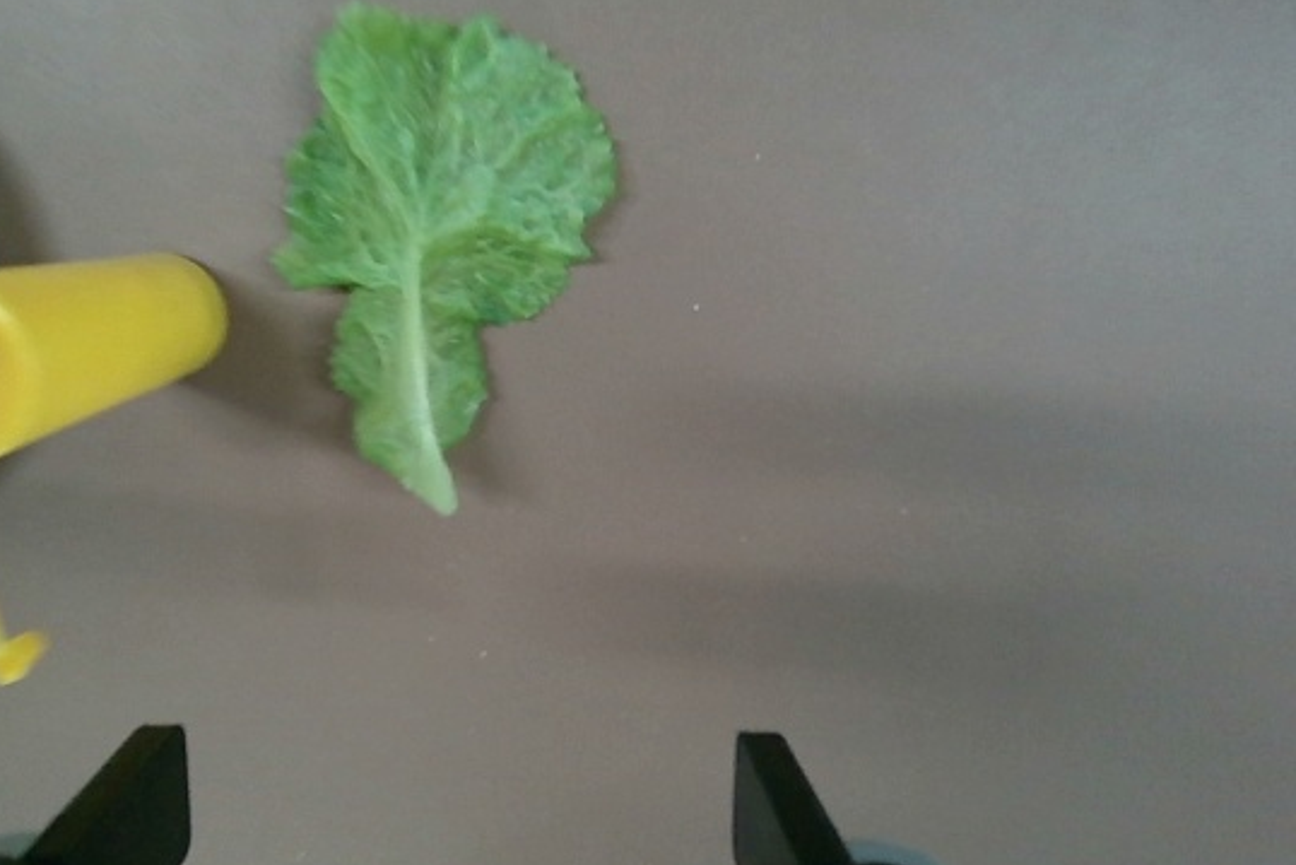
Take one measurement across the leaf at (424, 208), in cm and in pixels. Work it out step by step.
Physical size ≈ 13.7 cm
Edges: (333, 380), (515, 38)
Size in pixels = √((515 − 333)² + (380 − 38)²) = 387 px
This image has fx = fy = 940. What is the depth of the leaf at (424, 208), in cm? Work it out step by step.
Depth = focal length × physical size / size in pixels = 940 × 13.7 / 387 = 33.3 cm
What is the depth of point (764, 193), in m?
0.338
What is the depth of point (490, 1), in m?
0.328
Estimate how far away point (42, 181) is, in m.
0.348
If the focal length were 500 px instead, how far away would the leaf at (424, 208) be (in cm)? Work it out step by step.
Depth = focal length × physical size / size in pixels = 500 × 13.7 / 387 = 17.7 cm
